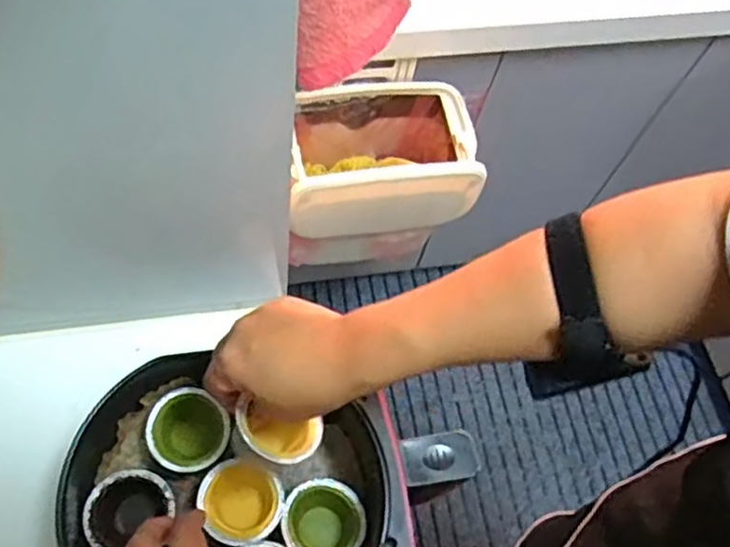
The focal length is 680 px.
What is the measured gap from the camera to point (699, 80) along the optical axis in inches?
45.32

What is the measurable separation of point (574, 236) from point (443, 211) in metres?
0.59

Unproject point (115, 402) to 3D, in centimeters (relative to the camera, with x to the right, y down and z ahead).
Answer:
(-19.1, 9.9, 51.0)

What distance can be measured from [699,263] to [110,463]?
43.7 centimetres

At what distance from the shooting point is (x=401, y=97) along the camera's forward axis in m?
0.96

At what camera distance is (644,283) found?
34.3 centimetres

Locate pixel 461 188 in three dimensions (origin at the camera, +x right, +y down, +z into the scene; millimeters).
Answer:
(125, -111, 893)

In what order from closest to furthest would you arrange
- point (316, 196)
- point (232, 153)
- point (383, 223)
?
point (232, 153)
point (316, 196)
point (383, 223)

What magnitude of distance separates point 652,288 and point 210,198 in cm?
37.8

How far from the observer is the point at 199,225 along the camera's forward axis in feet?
1.99

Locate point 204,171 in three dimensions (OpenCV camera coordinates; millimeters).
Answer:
(-135, -86, 568)

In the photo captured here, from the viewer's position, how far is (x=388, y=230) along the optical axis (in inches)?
38.79

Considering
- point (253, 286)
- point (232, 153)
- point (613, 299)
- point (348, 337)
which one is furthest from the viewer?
point (253, 286)

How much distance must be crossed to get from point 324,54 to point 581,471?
120.9 cm

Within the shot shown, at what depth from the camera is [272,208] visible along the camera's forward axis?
599mm

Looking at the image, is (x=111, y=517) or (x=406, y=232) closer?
(x=111, y=517)

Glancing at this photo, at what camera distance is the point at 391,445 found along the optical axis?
475 millimetres

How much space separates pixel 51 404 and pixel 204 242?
19.6 centimetres

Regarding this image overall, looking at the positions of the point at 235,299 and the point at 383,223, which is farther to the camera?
the point at 383,223

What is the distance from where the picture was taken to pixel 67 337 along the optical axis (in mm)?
602

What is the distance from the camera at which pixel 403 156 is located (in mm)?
1051

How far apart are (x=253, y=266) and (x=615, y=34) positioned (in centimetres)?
62.7

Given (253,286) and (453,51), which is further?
(453,51)
